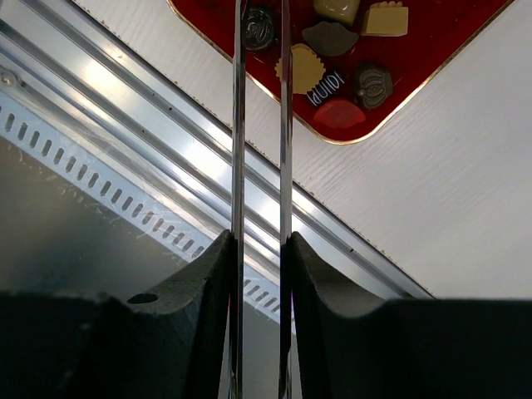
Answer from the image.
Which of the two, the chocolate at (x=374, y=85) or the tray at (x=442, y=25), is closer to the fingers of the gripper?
The chocolate.
